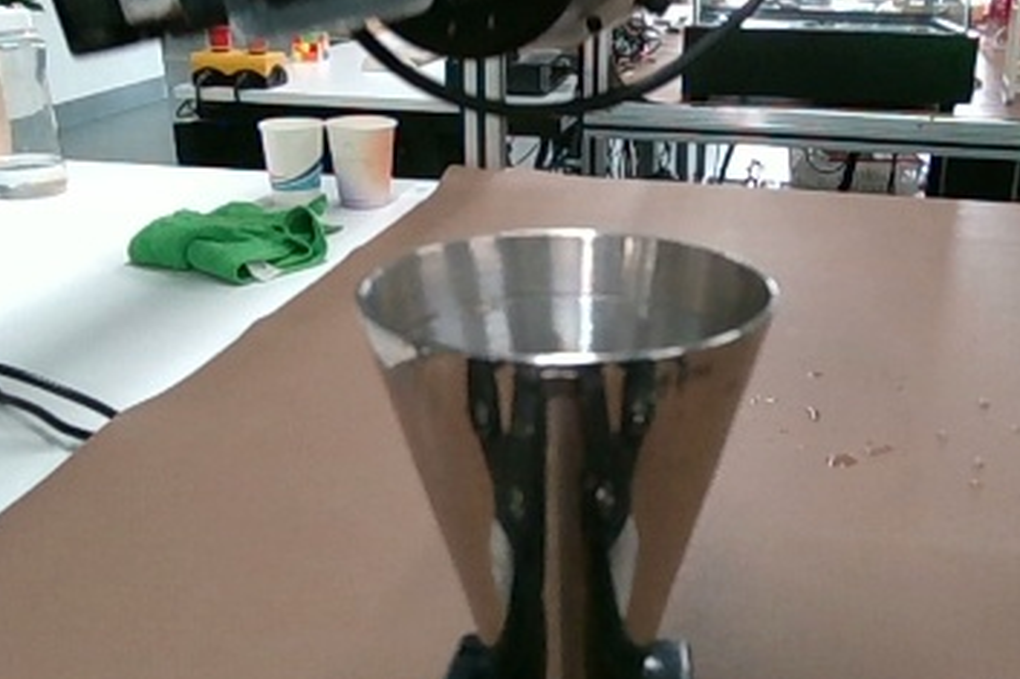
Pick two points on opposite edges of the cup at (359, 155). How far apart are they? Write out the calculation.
Actual size ≈ 9.3 cm
Endpoints: (359, 117), (359, 206)
Size in pixels = 206 - 117 = 89 px
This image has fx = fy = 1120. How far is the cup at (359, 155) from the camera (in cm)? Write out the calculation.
Distance from the camera = focal length · actual size / size in pixels = 1120 · 9.3 / 89 = 117.0 cm
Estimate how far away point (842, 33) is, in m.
1.823
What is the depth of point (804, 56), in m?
1.840
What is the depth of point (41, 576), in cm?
50.2
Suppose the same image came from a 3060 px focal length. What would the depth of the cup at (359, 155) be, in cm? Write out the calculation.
Distance from the camera = focal length · actual size / size in pixels = 3060 · 9.3 / 89 = 319.8 cm
